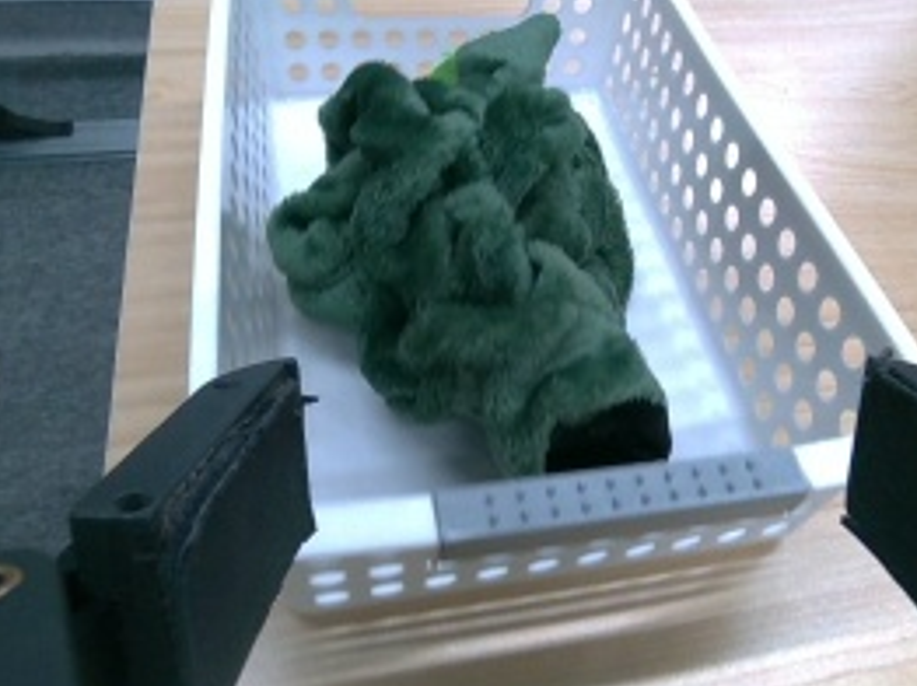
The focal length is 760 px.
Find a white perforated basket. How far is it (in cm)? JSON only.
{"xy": [761, 313], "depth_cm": 24.6}
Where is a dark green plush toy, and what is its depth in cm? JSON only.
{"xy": [453, 243], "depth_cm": 19.6}
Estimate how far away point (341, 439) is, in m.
0.238
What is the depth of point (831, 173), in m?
0.354
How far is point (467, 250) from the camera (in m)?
0.191
